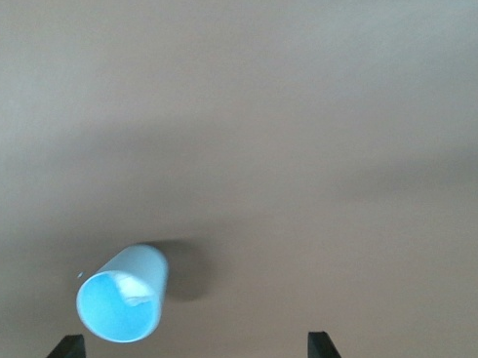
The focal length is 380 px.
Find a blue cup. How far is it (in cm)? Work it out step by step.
Pixel: (120, 298)
Edges: (91, 330), (167, 265)
Apparent size = √((167 − 91)² + (330 − 265)²) = 100 px
Actual size ≈ 9.8 cm
Distance from the camera = focal length × actual size ÷ apparent size = 380 × 9.8 ÷ 100 = 37.2 cm
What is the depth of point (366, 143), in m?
0.365
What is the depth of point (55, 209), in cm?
40.9
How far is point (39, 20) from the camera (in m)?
0.352
